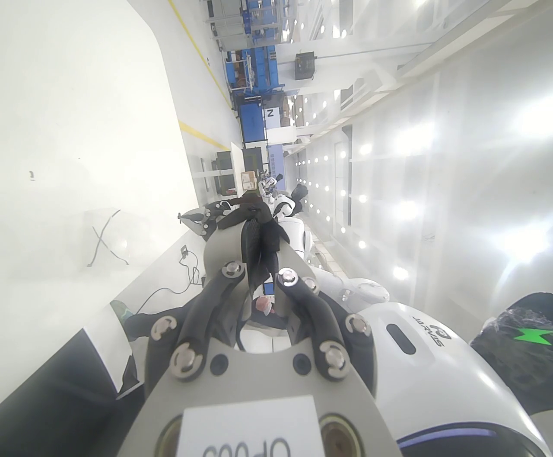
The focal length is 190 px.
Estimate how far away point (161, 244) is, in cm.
49.0
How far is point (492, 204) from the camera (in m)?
2.973
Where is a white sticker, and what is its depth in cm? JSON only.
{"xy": [281, 427], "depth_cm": 4.8}
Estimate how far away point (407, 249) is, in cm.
430.9
